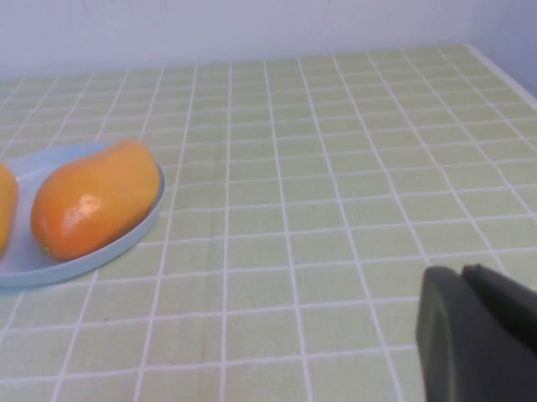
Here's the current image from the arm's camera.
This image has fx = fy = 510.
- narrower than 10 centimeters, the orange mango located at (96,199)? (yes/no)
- yes
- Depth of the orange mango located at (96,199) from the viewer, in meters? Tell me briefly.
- The distance between the lens and the orange mango located at (96,199) is 0.382 meters.
